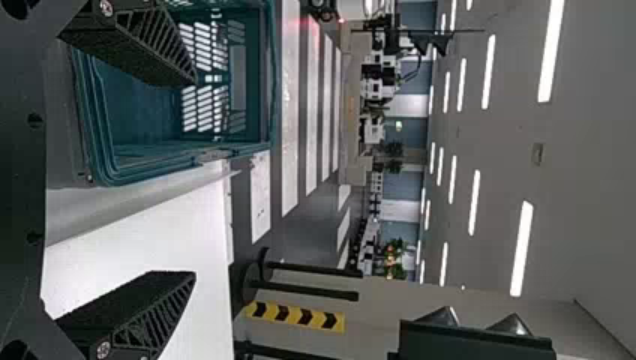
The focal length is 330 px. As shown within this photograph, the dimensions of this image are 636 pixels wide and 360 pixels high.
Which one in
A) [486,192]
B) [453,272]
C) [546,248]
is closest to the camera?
[546,248]

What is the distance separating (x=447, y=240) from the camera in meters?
8.24

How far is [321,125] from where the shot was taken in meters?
4.89

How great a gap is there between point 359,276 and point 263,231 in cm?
92.0

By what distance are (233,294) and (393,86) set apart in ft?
27.47

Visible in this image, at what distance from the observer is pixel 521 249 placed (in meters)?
3.84

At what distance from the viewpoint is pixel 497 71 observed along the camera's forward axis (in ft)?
17.43

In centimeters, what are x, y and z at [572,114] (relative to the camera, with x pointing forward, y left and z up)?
(299.4, -236.0, 59.3)

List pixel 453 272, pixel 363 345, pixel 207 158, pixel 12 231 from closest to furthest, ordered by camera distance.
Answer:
pixel 12 231, pixel 207 158, pixel 363 345, pixel 453 272

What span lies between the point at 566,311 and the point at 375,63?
24.015 feet

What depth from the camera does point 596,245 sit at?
99.96 inches

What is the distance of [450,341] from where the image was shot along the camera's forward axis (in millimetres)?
1607

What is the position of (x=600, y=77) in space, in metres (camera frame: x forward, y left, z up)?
(2.624, -2.299, 0.825)

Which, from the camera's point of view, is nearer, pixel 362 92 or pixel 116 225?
pixel 116 225

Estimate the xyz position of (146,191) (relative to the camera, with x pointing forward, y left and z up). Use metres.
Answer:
(0.445, 0.236, -0.018)

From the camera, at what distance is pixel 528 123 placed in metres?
3.94

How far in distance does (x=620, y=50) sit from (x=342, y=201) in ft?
18.33

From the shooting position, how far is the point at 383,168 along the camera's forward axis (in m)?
12.77

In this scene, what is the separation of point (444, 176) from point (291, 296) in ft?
26.06

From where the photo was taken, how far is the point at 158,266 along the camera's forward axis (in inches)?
18.73

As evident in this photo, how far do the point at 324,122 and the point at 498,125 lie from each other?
2.73 meters

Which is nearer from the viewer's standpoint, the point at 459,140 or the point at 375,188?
the point at 459,140

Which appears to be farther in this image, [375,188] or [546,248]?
[375,188]
